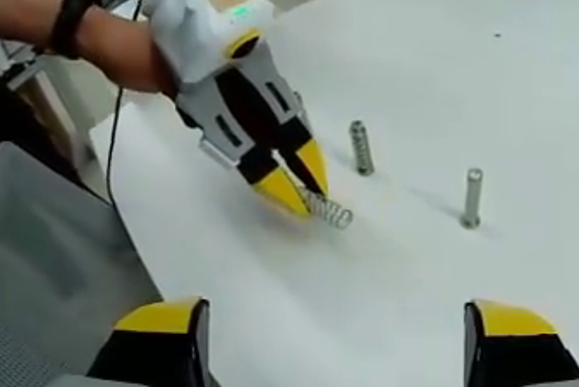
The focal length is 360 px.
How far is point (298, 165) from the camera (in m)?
0.281
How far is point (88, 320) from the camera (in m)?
0.246
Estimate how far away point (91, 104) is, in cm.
262.2
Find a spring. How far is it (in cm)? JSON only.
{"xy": [323, 208], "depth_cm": 27.4}
